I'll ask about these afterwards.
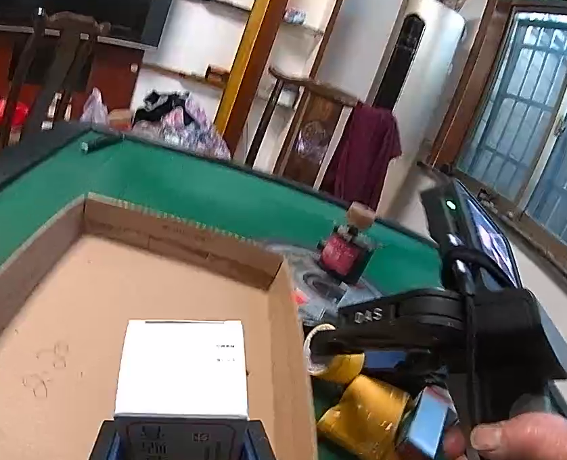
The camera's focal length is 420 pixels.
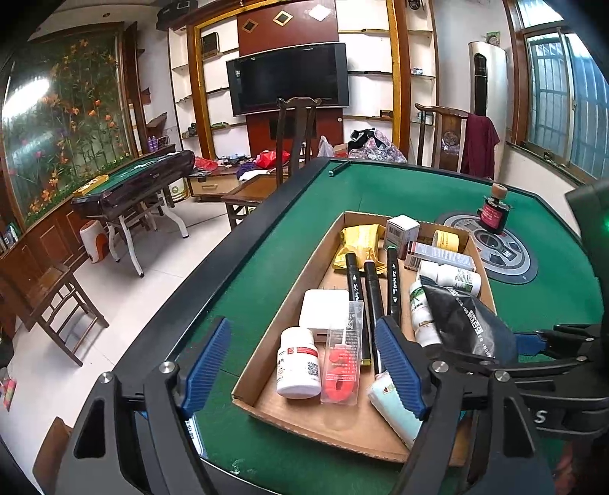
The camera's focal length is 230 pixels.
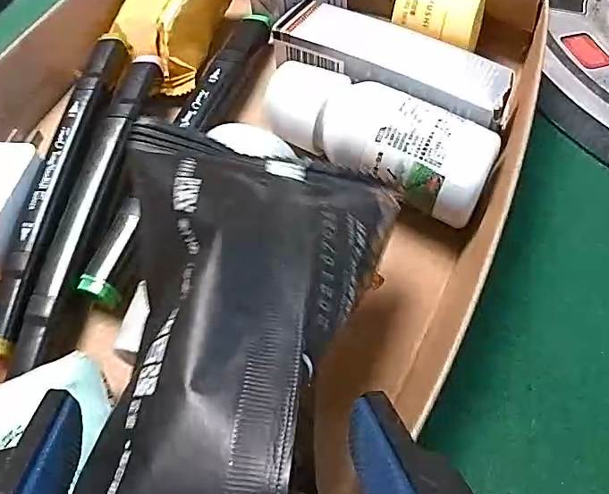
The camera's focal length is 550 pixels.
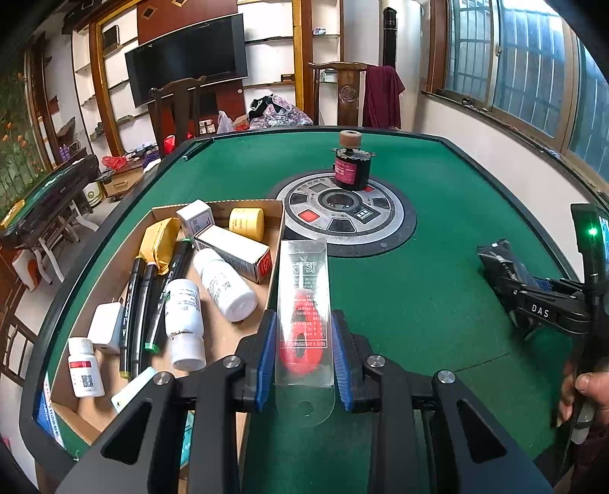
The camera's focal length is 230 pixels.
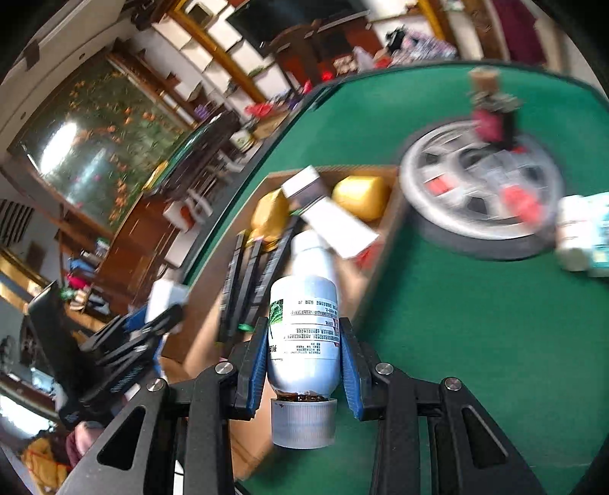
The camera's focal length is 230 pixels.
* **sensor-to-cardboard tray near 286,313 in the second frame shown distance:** 8 inches
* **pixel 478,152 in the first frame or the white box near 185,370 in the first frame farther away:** Pixel 478,152 in the first frame
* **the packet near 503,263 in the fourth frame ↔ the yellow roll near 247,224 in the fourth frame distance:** 12 inches
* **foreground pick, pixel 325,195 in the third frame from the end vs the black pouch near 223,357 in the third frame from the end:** The black pouch near 223,357 in the third frame from the end
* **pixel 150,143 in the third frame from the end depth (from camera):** 5 inches
